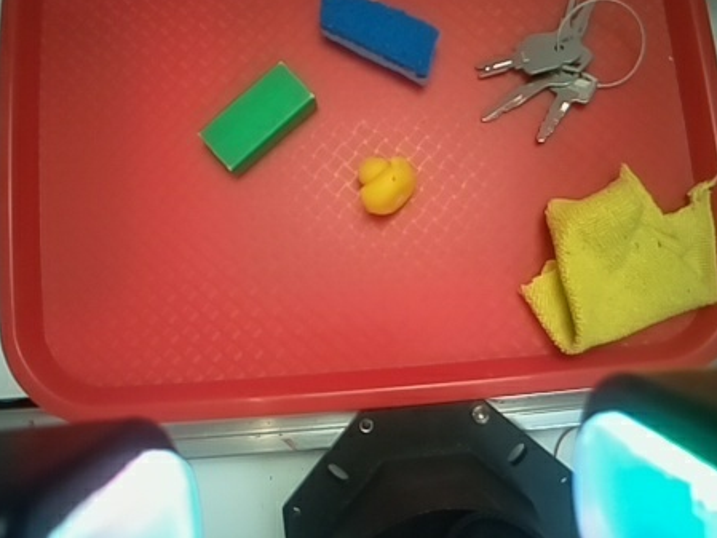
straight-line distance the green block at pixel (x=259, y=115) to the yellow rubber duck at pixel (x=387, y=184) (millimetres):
80
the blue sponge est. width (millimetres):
31
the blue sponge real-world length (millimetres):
70
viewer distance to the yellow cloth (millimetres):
271
